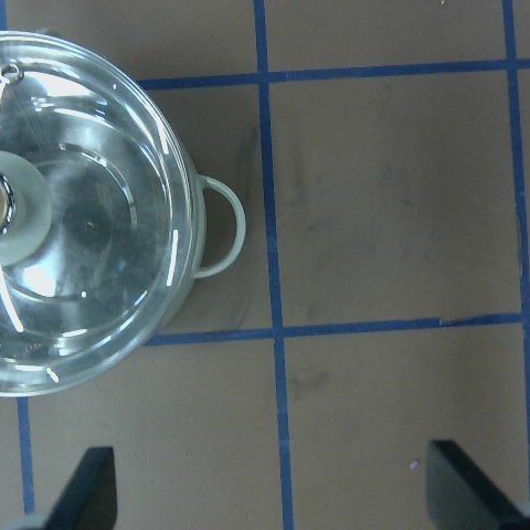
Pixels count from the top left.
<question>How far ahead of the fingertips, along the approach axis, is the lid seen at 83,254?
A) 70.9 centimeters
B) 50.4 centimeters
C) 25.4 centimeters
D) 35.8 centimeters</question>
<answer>C) 25.4 centimeters</answer>
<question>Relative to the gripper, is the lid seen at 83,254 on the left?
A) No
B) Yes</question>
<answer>B) Yes</answer>
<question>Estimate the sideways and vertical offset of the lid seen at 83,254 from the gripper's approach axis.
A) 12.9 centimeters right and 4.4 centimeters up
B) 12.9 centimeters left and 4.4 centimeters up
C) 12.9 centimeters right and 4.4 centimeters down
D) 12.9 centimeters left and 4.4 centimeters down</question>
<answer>B) 12.9 centimeters left and 4.4 centimeters up</answer>
